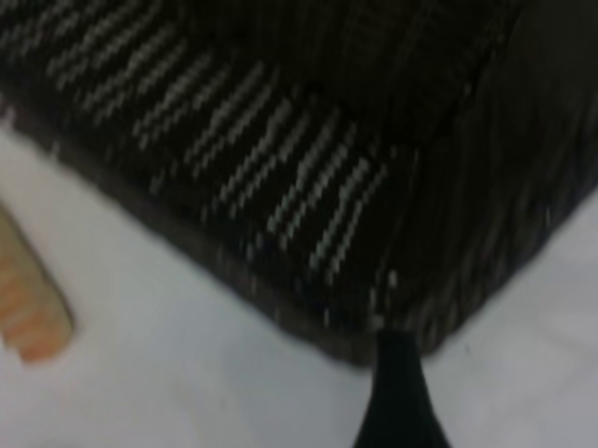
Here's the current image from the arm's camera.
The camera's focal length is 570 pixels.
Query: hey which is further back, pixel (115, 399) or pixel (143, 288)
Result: That would be pixel (115, 399).
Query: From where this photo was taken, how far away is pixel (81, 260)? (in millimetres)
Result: It's about 406 mm away.
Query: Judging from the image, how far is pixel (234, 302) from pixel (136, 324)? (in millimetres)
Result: Just about 97 mm.
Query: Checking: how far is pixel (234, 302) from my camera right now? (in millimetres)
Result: I'd say 353 mm.
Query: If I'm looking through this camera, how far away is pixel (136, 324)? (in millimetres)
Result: Its depth is about 409 mm.
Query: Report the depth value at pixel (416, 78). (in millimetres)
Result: The depth is 237 mm.
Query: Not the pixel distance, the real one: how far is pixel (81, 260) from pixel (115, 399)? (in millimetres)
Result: Estimated: 132 mm.
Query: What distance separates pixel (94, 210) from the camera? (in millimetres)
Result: Looks like 377 mm.
